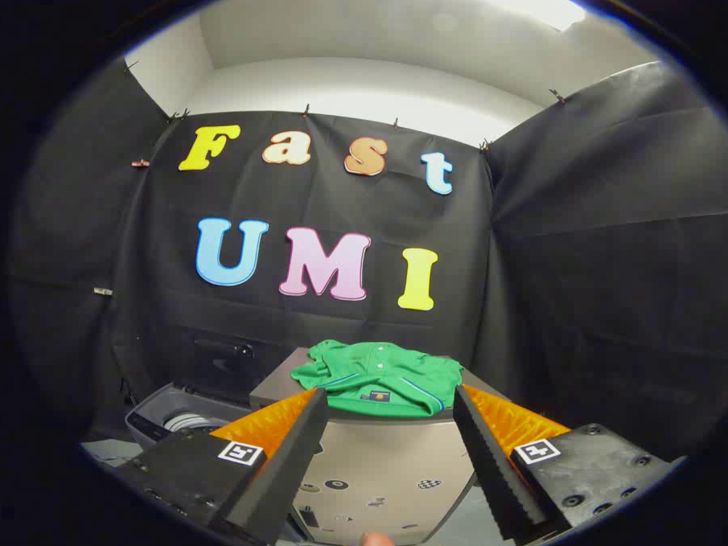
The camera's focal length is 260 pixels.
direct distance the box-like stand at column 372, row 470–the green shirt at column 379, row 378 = 0.19 m
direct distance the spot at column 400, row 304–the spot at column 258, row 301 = 0.59 m
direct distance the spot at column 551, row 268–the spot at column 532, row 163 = 0.51 m
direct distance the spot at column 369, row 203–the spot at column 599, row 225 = 0.92 m
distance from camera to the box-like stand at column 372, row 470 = 0.30 m
